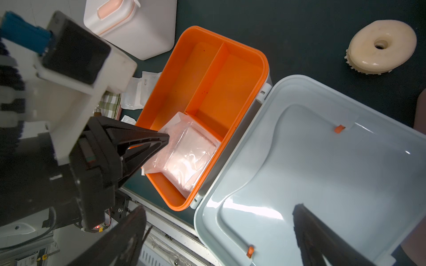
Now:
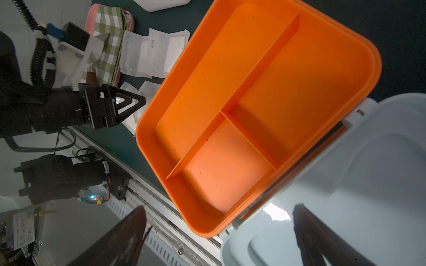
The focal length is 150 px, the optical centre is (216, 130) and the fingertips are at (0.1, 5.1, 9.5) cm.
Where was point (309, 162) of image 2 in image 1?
[244, 134]
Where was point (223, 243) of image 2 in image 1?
[196, 214]
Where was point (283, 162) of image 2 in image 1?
[225, 135]
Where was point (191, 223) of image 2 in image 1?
[170, 203]
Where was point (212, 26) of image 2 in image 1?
[177, 60]
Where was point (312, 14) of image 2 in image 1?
[229, 41]
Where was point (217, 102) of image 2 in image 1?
[184, 107]
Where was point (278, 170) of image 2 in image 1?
[222, 141]
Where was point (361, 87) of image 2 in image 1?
[259, 77]
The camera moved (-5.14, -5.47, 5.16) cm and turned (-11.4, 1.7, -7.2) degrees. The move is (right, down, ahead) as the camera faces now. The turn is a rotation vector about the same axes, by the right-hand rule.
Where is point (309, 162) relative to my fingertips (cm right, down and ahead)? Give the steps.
In image 1: (244, 134)
Lens distortion: small
With the camera's turn undone = (244, 134) rotated by (11.4, -1.7, 7.2) degrees = (241, 107)
Disparity in x = 241 - 309 = -68 px
Pixels from centre = 241 - 216 = 25 px
Depth = (focal length * move right - pixels from centre * move ahead) / disparity = (150 * (-5.14) - 25 * 5.16) / (-68) = (-771 - 129) / (-68) = -900 / (-68) = 13.2 cm
Right of the camera: about 8.2 cm
Down from the camera: about 2.6 cm
Offset = (right, down, depth) - fingertips = (8.2, 2.6, 13.2) - (0.1, 5.1, 9.5) = (8.1, -2.5, 3.7) cm
Is that point where the fingertips would close? no
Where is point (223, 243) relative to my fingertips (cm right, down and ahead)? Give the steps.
In image 1: (196, 214)
Lens distortion: small
With the camera's turn undone = (196, 214) rotated by (11.4, -1.7, 7.2) degrees = (185, 176)
Disparity in y = 176 - 243 = -67 px
Pixels from centre = 176 - 130 = 46 px
Depth = (focal length * move down - pixels from centre * move ahead) / disparity = (150 * (-5.47) - 46 * 5.16) / (-67) = (-820.5 - 237.36) / (-67) = -1057.86 / (-67) = 15.8 cm
Right of the camera: about 0.7 cm
Down from the camera: about 11.2 cm
Offset = (right, down, depth) - fingertips = (0.7, 11.2, 15.8) - (0.1, 5.1, 9.5) = (0.6, 6.1, 6.3) cm
Is that point where the fingertips would close? no
